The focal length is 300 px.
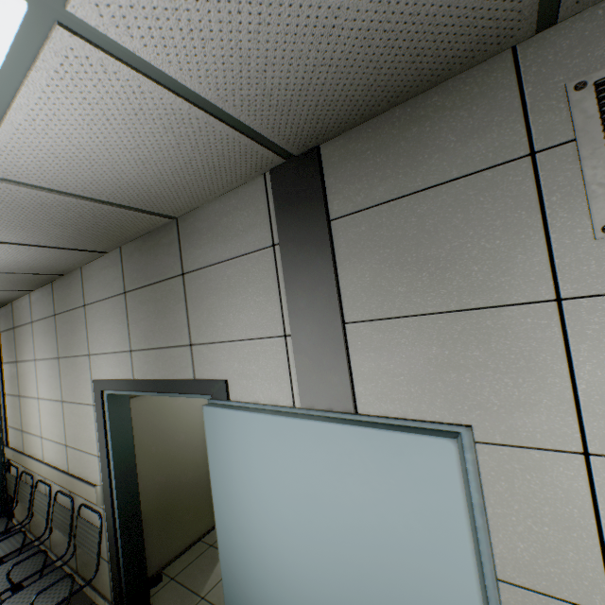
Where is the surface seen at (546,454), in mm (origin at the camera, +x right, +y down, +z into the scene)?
(809, 502, 1001)

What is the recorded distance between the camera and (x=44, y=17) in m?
0.74

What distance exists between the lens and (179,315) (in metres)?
2.12

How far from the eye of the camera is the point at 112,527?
275 centimetres

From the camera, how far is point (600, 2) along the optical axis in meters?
0.90

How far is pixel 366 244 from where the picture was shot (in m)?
1.33

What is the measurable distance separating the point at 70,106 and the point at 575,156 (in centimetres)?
163

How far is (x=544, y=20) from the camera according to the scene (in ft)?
3.07

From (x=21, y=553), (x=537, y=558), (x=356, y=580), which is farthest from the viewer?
(x=21, y=553)

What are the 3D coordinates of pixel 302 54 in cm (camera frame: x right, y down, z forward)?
(0, -76, 92)

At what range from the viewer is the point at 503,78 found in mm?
1037

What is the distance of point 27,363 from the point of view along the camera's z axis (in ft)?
13.3

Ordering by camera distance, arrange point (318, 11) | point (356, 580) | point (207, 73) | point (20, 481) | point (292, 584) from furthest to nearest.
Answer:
point (20, 481) → point (292, 584) → point (356, 580) → point (207, 73) → point (318, 11)

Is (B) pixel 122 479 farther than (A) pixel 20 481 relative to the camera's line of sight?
No

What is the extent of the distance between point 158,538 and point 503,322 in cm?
376

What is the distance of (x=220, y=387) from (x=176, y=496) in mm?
2297

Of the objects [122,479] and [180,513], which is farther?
[180,513]

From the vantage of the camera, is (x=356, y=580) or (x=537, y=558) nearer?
(x=537, y=558)

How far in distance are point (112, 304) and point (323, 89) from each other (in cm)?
248

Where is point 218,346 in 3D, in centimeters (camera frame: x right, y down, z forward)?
(-52, 28, 190)

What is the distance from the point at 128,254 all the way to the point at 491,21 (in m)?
2.59

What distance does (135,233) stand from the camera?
7.41ft

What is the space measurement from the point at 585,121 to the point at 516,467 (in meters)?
1.13
